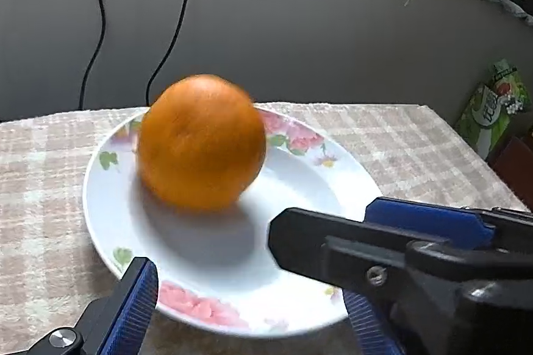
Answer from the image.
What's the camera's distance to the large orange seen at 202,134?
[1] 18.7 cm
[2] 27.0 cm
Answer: 1
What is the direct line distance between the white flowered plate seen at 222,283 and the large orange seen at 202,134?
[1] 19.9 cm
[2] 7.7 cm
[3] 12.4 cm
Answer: 2
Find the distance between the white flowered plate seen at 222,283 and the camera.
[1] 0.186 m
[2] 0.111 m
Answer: 1
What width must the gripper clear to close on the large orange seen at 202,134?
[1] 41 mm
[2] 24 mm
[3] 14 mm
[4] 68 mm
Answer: 4
